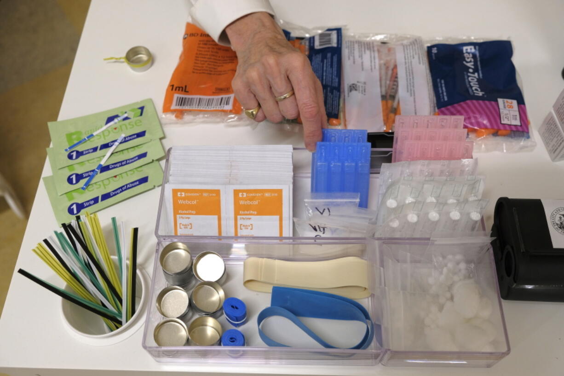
Operator: Quick check: how far is the point at (496, 176) from the orange syringe package seen at (202, 81), in millimetres? Roughly is fine. Tell me briefly.
Robot: Close to 331 mm.
Operator: Quick check: how far is the zip plastic bag seen at (481, 91) from the green test strip packet seen at (102, 192), in millimetres? Roughly is fine. Tell me briefly.
Robot: Close to 415 mm.
Operator: Quick check: how far is the clear plastic organizer bin seen at (382, 305) from the point at (147, 124), in millimetres? Roughly is fine. Tell me briefly.
Robot: Close to 325 mm.
Operator: Quick check: how far is the point at (237, 156) from the point at (328, 176), in millimetres? Roughly is fine. Tell me briefly.
Robot: Close to 90 mm.
Operator: Tell me whether the clear plastic organizer bin seen at (382, 305) is closer to the camera than the orange syringe package seen at (202, 81). Write 1 for yes and 0 for no.
Robot: 1
Operator: Estimate the distance between the camera and the zip plastic bag seen at (481, 91). Use millimetres. Roughly is fine. Tell me briefly.
Robot: 793 mm from the camera.
Operator: I want to know how far the green test strip packet seen at (102, 192) is from the camera. Use millimetres. Roughly is fine. Answer in a sentence.
Robot: That's 747 mm.
